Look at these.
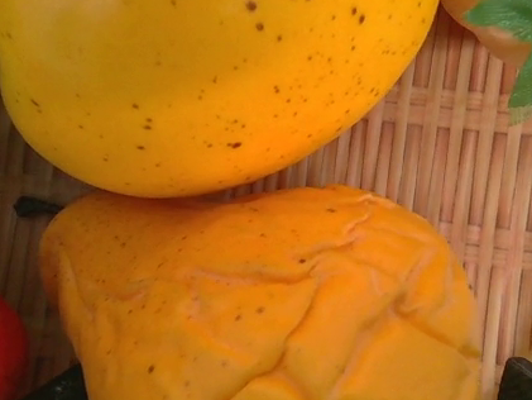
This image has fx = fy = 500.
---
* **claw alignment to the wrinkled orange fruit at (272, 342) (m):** left by 0.004 / up by 0.027
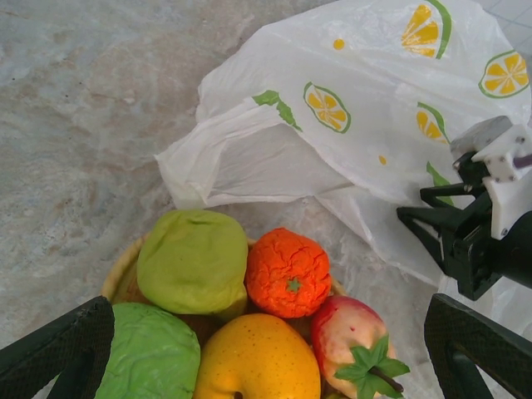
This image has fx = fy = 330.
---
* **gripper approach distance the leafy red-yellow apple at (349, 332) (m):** 0.070
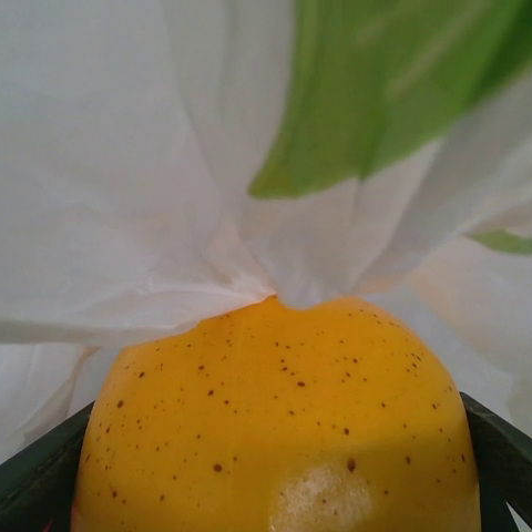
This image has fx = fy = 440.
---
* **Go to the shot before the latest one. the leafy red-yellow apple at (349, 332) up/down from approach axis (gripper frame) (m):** down by 0.090
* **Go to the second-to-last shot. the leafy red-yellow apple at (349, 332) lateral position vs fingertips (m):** right by 0.050
